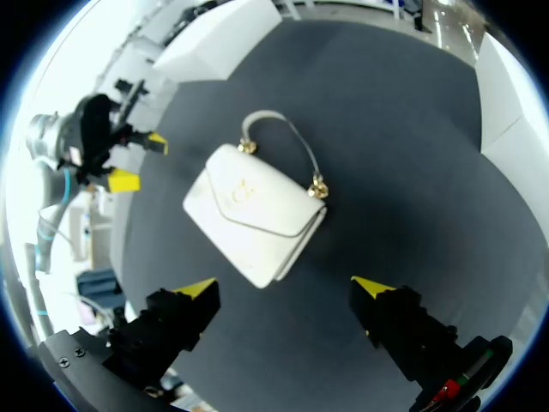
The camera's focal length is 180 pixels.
Question: At what distance from the camera does the bag at [255, 211] appear, in centimeters? Number only.
Answer: 23

Question: Which sits in front relative to the camera, the point at [150, 209] or the point at [352, 263]?
Answer: point at [352, 263]

Question: How far off is the bag at [255, 211] from the point at [175, 178], in centimeters? Number only.
Answer: 31

Question: Which of the point at [175, 178] and the point at [369, 271] is at the greater distance from the camera?
Answer: point at [175, 178]

Question: Say which is more distant from the camera: the point at [280, 234] or the point at [292, 355].
Answer: point at [292, 355]

Question: Distance of the point at [423, 171] relative to the point at [352, 263], in centimeters? Number only.
Answer: 17

Question: Please report the distance between the lens and the point at [423, 171]. Answer in centimeters. Number only.
Answer: 20

Question: The point at [280, 234] to the point at [292, 355], how far, in centimeters? Number only.
Answer: 22

